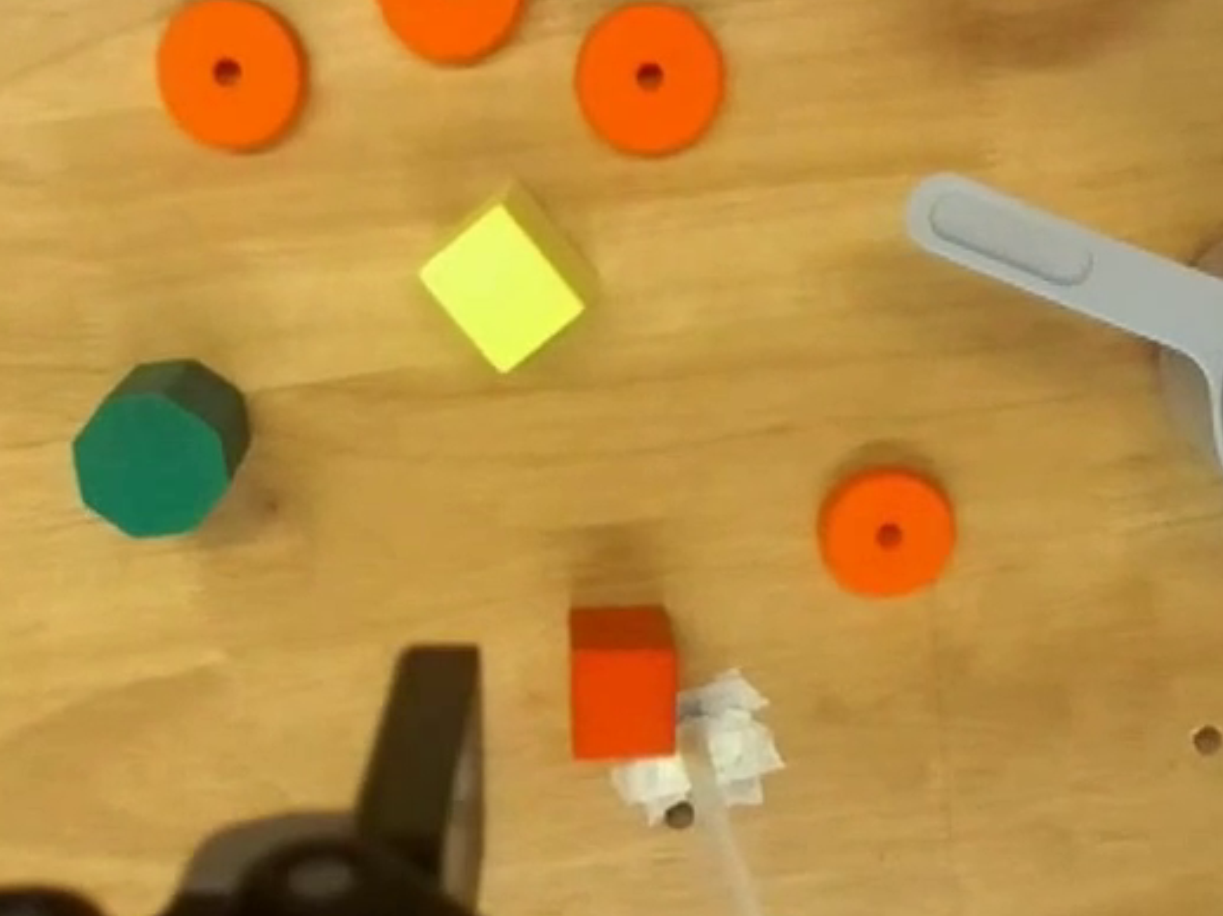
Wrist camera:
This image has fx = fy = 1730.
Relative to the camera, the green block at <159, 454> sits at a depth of 43.2 cm.
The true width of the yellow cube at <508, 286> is 3.6 cm.
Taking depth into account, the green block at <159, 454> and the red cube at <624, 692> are 13.5 cm apart.
